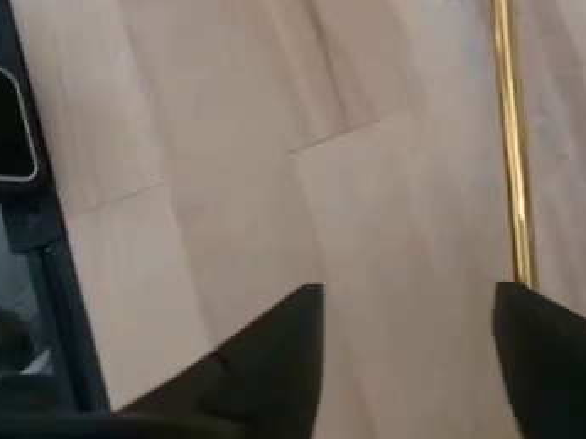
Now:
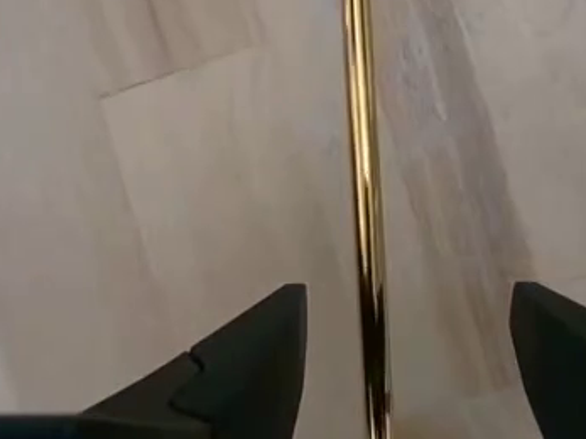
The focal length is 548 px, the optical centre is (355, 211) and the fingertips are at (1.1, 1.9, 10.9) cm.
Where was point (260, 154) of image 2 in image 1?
[420, 193]
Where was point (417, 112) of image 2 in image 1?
[551, 157]
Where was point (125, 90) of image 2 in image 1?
[311, 146]
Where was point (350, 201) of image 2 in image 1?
[507, 230]
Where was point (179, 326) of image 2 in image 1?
[352, 339]
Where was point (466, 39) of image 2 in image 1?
out of view
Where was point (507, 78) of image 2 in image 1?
out of view
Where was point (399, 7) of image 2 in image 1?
[534, 72]
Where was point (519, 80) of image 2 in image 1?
out of view
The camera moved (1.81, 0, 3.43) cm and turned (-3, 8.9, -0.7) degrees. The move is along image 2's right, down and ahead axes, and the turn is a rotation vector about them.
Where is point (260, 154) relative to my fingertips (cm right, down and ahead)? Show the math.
Same point in image 1: (420, 193)
Lens distortion: small
Without the rotation = (420, 193) rotated by (3, -8.9, 0.7) degrees = (335, 165)
Parallax in x = 335 − 260 = 75 px
Pixels from centre = 335 − 355 = -20 px
Depth = (focal length × move right − pixels from centre × move ahead) ÷ parallax = (548 × 1.81 − (-20) × 3.43) ÷ 75 = (991.88 − (-68.6)) ÷ 75 = 1060.48 ÷ 75 = 14.1 cm
Right of the camera = (x − centre x) × depth ÷ focal length = (260 − 355) × 14.1 ÷ 548 = -2.4 cm
Down from the camera = (y − centre y) × depth ÷ focal length = (154 − 211) × 14.1 ÷ 548 = -1.5 cm
Offset = (right, down, depth) − fingertips = (-2.4, -1.5, 14.1) − (1.1, 1.9, 10.9) = (-3.5, -3.4, 3.2) cm
Between the fingers? no
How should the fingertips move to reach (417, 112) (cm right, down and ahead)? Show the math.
Same point in image 1: (551, 157)
Lens distortion: small
Without the rotation = (551, 157) rotated by (3, -8.9, 0.7) degrees = (461, 132)
Parallax in x = 461 − 417 = 44 px
Pixels from centre = 461 − 355 = 106 px
Depth = (focal length × move right − pixels from centre × move ahead) ÷ parallax = (548 × 1.81 − 106 × 3.43) ÷ 44 = (991.88 − 363.58) ÷ 44 = 628.3 ÷ 44 = 14.3 cm
Right of the camera = (x − centre x) × depth ÷ focal length = (417 − 355) × 14.3 ÷ 548 = 1.6 cm
Down from the camera = (y − centre y) × depth ÷ focal length = (112 − 211) × 14.3 ÷ 548 = -2.6 cm
Offset = (right, down, depth) − fingertips = (1.6, -2.6, 14.3) − (1.1, 1.9, 10.9) = (0.5, -4.5, 3.4) cm
Between the fingers? no
